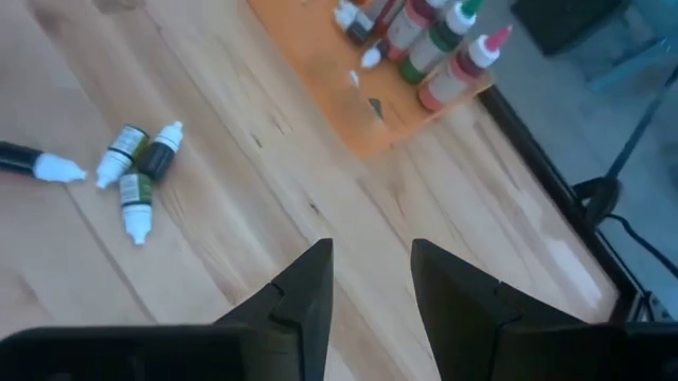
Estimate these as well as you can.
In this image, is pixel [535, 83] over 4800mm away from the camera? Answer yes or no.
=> no
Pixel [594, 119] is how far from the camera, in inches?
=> Estimated at 93.7in.
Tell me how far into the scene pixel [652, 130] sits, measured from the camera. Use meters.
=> About 2.709m from the camera.
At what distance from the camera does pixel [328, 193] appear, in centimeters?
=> That's 31.8cm.
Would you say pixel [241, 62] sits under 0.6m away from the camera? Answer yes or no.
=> yes
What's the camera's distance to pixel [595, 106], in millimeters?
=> Around 2451mm.
